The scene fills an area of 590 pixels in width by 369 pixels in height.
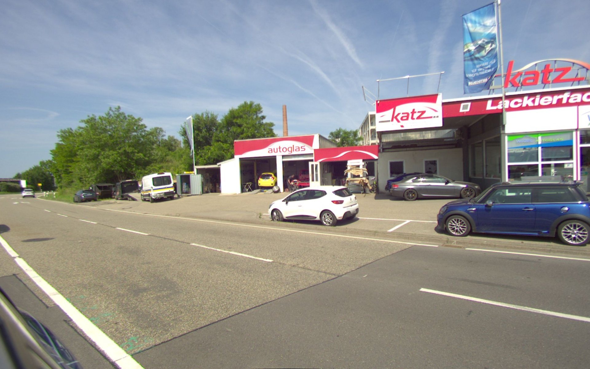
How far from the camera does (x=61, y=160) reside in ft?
183

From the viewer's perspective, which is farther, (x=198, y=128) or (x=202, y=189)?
(x=198, y=128)

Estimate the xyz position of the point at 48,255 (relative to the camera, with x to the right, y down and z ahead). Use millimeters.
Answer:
(-5856, 1707, 7426)

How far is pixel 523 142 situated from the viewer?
1363cm

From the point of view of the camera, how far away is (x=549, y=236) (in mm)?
7324

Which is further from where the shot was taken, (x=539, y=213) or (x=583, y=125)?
(x=583, y=125)

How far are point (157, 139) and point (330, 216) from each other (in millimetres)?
42720

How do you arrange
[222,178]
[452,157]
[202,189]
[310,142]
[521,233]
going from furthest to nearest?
[202,189]
[222,178]
[310,142]
[452,157]
[521,233]

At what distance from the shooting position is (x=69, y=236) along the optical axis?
1102 centimetres

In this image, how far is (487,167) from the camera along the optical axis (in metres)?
16.6

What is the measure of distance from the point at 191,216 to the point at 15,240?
796cm

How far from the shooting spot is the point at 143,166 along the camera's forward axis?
157ft

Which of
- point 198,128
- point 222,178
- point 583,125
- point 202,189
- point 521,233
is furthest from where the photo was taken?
point 198,128

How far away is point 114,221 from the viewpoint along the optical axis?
56.0 ft

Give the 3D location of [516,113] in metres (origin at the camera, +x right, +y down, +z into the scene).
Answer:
(9.96, -2.98, 13.52)

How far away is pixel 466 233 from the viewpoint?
8508 millimetres

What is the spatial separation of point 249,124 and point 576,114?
98.3ft

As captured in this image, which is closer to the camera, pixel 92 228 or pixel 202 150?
pixel 92 228

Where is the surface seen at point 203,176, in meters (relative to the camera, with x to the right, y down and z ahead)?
(-8.87, -0.68, 31.44)

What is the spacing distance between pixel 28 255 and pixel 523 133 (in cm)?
1824

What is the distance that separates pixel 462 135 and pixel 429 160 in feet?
8.22

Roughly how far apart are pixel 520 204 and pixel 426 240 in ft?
8.00

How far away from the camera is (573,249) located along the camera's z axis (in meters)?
6.60
